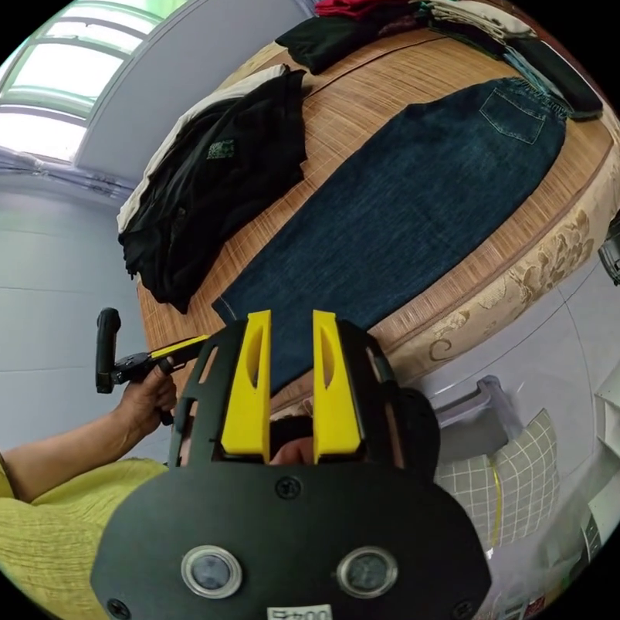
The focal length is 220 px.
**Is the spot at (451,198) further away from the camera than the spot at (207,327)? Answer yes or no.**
No

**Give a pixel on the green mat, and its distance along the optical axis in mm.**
I don't see a green mat.

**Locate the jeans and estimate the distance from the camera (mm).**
(415,195), 329 mm

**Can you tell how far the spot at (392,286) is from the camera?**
The spot at (392,286) sits about 334 mm away.

